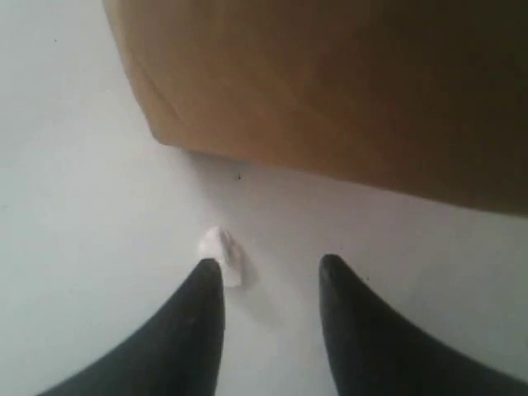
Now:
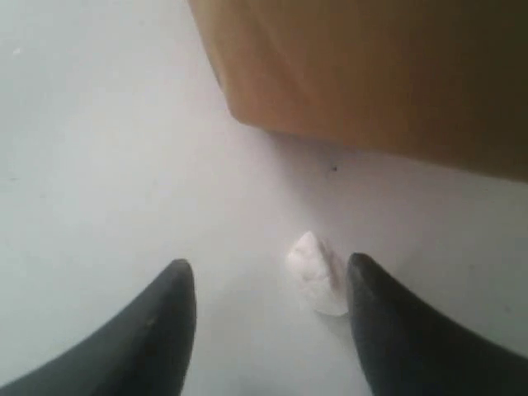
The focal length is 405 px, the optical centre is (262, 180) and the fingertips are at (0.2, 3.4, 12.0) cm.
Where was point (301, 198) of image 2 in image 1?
[210, 201]
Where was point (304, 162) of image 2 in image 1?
[213, 174]
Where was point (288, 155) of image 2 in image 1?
[200, 168]
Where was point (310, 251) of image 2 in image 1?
[214, 239]
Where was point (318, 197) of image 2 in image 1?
[224, 200]
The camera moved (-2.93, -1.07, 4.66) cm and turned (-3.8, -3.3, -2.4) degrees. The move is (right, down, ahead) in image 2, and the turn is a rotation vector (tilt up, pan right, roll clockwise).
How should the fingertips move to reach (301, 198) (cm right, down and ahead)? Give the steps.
Same point in image 1: (210, 201)
Lens distortion: small
Without the rotation = (210, 201) rotated by (3.8, 3.3, 2.4) degrees = (233, 172)
Shift in x = 233 - 301 = -68 px
Pixels from centre = 233 - 262 = -29 px
Depth = (focal length * move right - pixels from centre * move ahead) / shift = (405 * (-2.93) - (-29) * 4.66) / (-68) = (-1186.65 - (-135.14)) / (-68) = -1051.51 / (-68) = 15.5 cm
Right of the camera = (x - centre x) * depth / focal length = (301 - 262) * 15.5 / 405 = 1.5 cm
Down from the camera = (y - centre y) * depth / focal length = (198 - 180) * 15.5 / 405 = 0.7 cm
Offset = (right, down, depth) - fingertips = (1.5, 0.7, 15.5) - (0.2, 3.4, 12.0) = (1.3, -2.7, 3.5) cm
Between the fingers? no
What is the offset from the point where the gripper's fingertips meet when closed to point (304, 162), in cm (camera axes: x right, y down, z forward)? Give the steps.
Same point in image 1: (213, 174)
Lens distortion: small
Without the rotation = (213, 174) rotated by (3.8, 3.3, 2.4) degrees = (237, 146)
Shift in x = 237 - 304 = -67 px
Pixels from centre = 237 - 262 = -25 px
Depth = (focal length * move right - pixels from centre * move ahead) / shift = (405 * (-2.93) - (-25) * 4.66) / (-67) = (-1186.65 - (-116.5)) / (-67) = -1070.15 / (-67) = 16.0 cm
Right of the camera = (x - centre x) * depth / focal length = (304 - 262) * 16.0 / 405 = 1.7 cm
Down from the camera = (y - centre y) * depth / focal length = (162 - 180) * 16.0 / 405 = -0.7 cm
Offset = (right, down, depth) - fingertips = (1.7, -0.7, 16.0) - (0.2, 3.4, 12.0) = (1.5, -4.1, 4.0) cm
Between the fingers? no
